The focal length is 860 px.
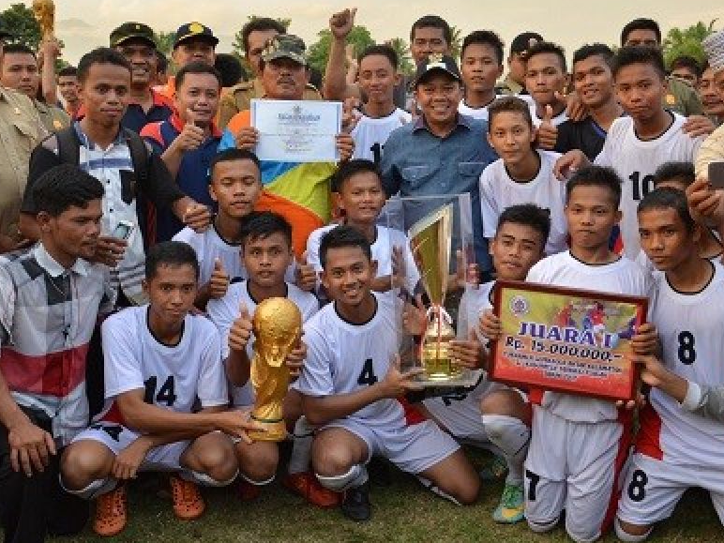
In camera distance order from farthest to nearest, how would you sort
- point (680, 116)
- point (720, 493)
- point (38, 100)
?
point (38, 100) > point (680, 116) > point (720, 493)

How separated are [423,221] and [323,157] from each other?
125cm

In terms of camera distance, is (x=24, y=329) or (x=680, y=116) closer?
(x=24, y=329)

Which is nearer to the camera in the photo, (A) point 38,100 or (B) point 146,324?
(B) point 146,324

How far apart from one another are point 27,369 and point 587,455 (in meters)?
2.90

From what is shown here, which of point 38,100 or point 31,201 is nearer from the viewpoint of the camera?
point 31,201

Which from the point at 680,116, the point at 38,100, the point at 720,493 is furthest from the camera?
the point at 38,100

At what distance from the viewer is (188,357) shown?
187 inches

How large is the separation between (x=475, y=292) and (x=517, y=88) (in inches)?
189

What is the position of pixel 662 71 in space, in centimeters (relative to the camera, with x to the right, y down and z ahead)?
(180, -120, 502)

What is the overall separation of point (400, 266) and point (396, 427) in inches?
39.5

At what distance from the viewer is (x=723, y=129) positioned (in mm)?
4372

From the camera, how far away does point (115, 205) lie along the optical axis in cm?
500

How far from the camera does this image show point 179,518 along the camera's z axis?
4764 millimetres

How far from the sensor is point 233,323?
4.60 metres

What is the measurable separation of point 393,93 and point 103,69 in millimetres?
2332

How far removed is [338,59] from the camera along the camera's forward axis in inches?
253

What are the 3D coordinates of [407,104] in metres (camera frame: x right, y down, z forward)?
(0.58, -2.13, 10.84)

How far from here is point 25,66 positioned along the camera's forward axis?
349 inches

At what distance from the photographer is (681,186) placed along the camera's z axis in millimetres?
4603

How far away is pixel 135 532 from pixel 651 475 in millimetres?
2714

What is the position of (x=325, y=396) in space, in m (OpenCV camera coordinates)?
(-0.20, 0.69, 4.80)

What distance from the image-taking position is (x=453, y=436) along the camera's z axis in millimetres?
5370
